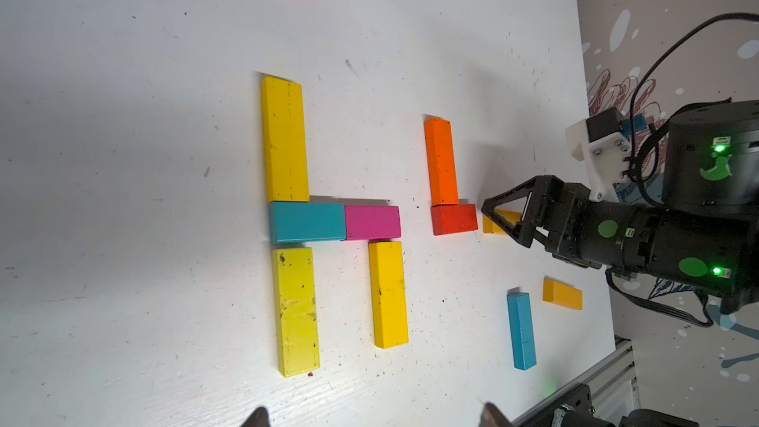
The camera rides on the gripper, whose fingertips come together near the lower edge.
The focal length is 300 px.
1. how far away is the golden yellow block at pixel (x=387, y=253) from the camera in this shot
27.5cm
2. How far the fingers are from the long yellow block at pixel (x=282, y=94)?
22.3cm
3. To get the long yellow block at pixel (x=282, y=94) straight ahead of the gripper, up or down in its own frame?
up
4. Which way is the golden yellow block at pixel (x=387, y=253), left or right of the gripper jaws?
right
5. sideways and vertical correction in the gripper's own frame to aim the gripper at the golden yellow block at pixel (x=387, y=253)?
right 1.4cm, down 4.1cm
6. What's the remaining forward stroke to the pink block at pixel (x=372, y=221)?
18.8cm
